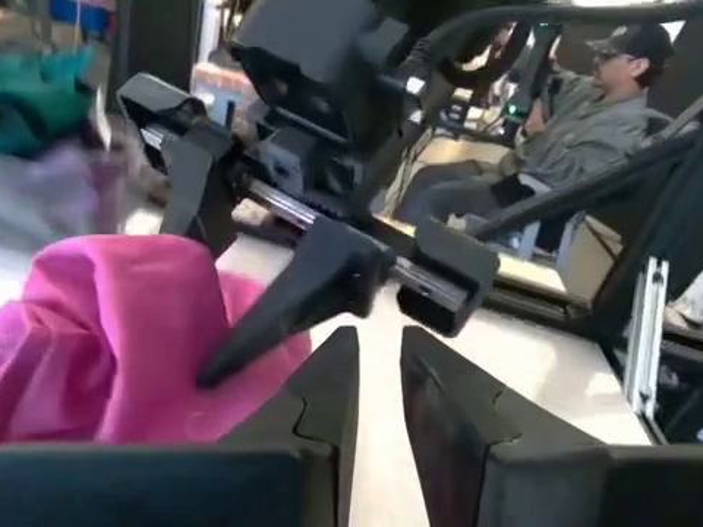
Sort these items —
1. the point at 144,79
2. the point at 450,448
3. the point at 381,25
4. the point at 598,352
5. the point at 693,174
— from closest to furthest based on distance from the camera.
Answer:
1. the point at 450,448
2. the point at 381,25
3. the point at 144,79
4. the point at 693,174
5. the point at 598,352

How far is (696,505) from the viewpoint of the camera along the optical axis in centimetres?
3.7

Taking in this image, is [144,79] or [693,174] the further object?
[693,174]

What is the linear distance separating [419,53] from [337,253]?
8.2 centimetres

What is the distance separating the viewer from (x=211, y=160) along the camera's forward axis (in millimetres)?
189

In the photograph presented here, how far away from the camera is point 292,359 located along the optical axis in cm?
18.4

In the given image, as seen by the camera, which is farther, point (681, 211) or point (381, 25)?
point (681, 211)

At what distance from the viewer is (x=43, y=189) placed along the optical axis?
0.383m

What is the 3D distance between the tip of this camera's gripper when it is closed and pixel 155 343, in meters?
0.081

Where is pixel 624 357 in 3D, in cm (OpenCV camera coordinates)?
(28.9, 10.0, 50.5)

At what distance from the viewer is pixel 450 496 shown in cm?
7.4

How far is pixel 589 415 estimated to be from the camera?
0.414m

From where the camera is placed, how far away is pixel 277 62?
5.91 inches

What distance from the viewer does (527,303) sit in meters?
0.540

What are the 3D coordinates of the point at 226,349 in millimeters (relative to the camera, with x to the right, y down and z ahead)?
(-44, 30, 163)

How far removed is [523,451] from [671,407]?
23.04 inches

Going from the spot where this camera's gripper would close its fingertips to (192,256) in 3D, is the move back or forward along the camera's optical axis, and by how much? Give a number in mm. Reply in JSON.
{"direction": "forward", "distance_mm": 54}

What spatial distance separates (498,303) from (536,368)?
0.096 metres

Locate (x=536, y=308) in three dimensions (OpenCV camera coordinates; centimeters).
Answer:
(20.9, 5.0, 53.8)

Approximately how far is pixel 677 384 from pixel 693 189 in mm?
213

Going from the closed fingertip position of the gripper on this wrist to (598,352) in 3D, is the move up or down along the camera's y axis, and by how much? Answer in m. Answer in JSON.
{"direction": "down", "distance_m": 0.076}

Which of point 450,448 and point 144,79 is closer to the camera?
point 450,448

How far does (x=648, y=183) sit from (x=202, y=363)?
1.511 ft

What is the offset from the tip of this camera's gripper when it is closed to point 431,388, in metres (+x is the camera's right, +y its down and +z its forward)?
(0.006, 0.001, -0.028)

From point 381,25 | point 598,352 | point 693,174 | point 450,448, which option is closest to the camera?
point 450,448

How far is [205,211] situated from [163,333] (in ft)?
0.204

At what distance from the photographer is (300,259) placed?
17.1 cm
